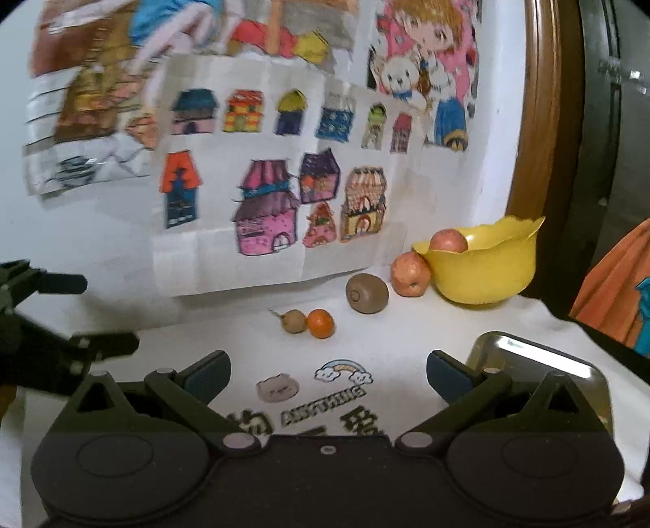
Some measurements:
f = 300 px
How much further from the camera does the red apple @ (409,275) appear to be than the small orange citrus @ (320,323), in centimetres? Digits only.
9.5
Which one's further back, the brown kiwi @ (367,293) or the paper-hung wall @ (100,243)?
brown kiwi
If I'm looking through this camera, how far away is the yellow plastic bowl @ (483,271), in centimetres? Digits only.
36.8
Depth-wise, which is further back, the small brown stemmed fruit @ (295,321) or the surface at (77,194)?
small brown stemmed fruit @ (295,321)
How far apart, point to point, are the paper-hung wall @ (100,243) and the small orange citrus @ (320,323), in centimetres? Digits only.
26.0
